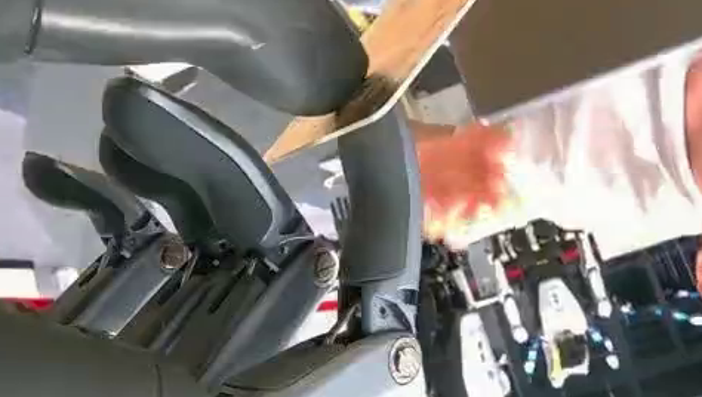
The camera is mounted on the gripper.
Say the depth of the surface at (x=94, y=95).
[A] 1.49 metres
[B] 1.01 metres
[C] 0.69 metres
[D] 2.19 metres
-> A
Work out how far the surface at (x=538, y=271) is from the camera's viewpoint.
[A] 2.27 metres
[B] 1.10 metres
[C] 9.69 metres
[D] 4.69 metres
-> D
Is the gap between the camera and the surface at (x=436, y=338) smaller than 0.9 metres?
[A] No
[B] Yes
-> A
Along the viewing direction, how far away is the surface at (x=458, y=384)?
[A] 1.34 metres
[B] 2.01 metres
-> B
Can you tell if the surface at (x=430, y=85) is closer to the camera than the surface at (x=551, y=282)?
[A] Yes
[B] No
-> A
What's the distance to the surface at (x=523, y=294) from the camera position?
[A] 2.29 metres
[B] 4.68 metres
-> B
